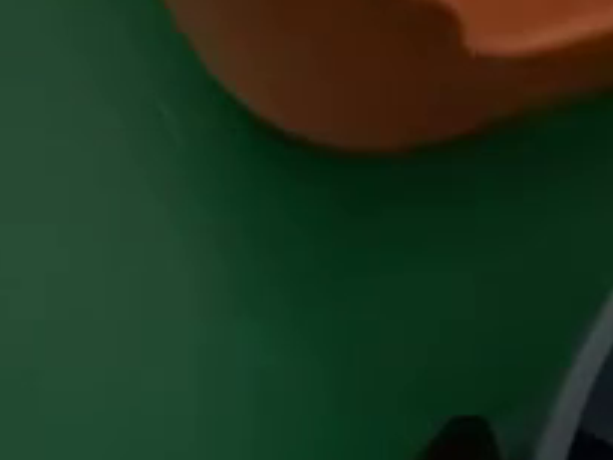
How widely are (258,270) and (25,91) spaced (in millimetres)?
71

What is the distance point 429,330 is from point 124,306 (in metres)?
0.07

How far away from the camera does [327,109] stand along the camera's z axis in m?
0.20

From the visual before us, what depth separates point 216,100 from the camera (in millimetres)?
242

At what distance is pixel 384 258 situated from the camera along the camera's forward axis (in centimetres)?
23.1

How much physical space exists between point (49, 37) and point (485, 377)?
134 mm

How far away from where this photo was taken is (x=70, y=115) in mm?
240

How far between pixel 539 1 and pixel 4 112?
0.443 feet

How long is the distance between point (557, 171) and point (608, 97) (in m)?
0.03

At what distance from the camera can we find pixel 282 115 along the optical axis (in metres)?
0.21

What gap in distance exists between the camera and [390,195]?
0.773ft

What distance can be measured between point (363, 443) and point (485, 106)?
8.1 centimetres

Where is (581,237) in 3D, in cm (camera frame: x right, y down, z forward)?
(6.8, 0.2, 23.3)

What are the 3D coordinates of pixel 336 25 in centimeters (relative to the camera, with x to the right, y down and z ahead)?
(0.5, -3.0, 14.5)

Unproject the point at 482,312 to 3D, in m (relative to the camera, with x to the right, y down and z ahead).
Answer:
(0.042, 0.020, 0.228)

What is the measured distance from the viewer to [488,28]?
0.24 metres

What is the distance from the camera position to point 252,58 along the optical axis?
0.18 m

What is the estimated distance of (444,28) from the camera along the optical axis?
0.464ft
